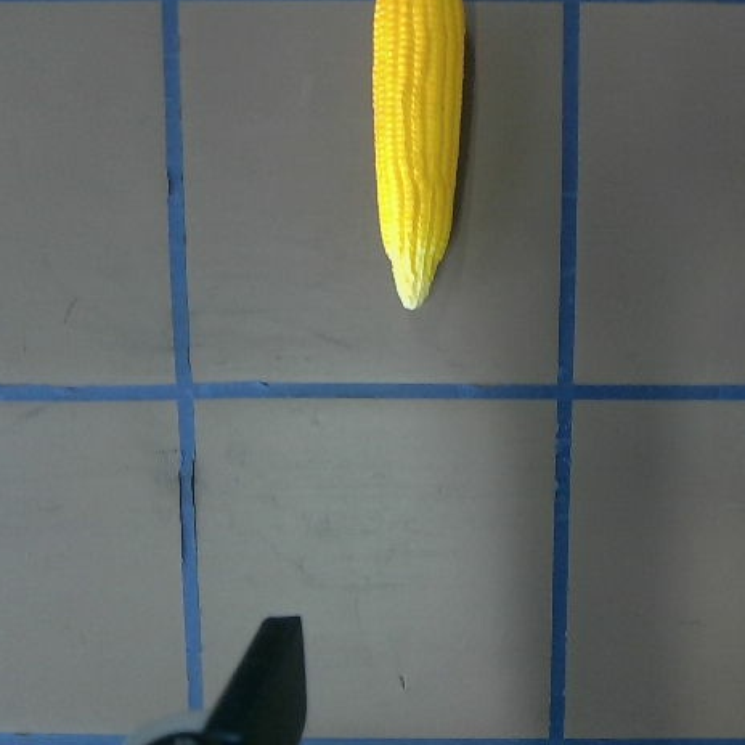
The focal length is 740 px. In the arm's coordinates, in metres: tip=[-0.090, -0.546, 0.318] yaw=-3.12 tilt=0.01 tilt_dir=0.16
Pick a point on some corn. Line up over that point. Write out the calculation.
Corn: at (418, 13)
Where the gripper would land: (490, 401)
Error right in the picture ≈ -0.039 m
Error up in the picture ≈ 0.218 m
Picture right, in the arm's axes = (cos(yaw), sin(yaw)) = (cos(-3.12), sin(-3.12)) = (-1.000, -0.022)
Picture up, in the arm's axes = (-sin(yaw), cos(yaw)) = (0.022, -1.000)
Move = error right · picture right + error up · picture up = -0.039 · (-1.000, -0.022) + 0.218 · (0.022, -1.000) = (0.044, -0.217) m
New position = tip + move = (-0.090, -0.546) + (0.044, -0.217) = (-0.046, -0.763) m
Length of the move = √(0.044² + (-0.217)²) = 0.221 m
Lined up already (within 0.02 m)? 0.221 ≥ 0.02, so no
